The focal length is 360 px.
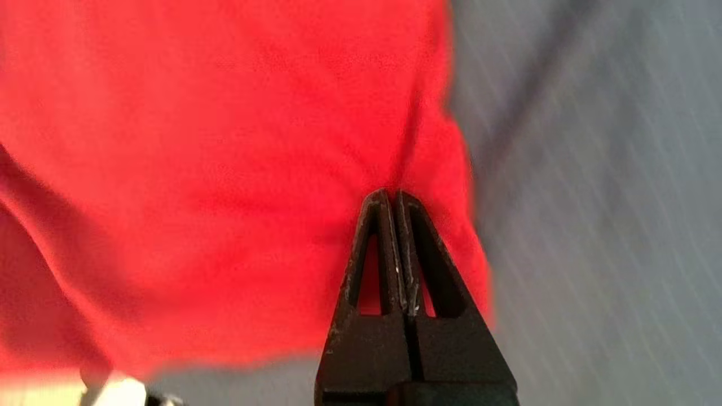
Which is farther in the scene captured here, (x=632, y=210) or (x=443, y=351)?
(x=632, y=210)

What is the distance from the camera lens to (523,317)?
0.12 metres

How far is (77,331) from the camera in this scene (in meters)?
0.13

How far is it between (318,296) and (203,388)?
57mm

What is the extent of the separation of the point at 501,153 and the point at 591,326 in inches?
2.55

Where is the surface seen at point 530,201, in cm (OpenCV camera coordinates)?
(5.5, -0.1, 11.8)

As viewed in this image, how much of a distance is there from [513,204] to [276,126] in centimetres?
8.0

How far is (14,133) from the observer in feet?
0.38

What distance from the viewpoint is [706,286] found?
0.11 meters

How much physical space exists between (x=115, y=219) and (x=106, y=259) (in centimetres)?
1.5

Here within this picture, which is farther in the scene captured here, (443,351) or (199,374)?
(199,374)

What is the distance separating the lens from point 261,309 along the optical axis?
0.12 m

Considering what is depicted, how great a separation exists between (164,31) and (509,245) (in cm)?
12.8

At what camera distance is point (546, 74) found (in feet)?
0.34

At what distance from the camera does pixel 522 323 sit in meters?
0.12

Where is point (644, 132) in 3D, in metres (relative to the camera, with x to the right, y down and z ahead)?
(0.081, -0.021, 0.103)

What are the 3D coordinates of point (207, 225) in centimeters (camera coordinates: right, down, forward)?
(-5.1, 0.7, 11.9)

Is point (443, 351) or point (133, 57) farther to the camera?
point (133, 57)

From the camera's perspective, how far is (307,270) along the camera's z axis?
4.71 inches

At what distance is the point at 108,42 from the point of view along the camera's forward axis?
109mm

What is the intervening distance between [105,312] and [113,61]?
84 mm
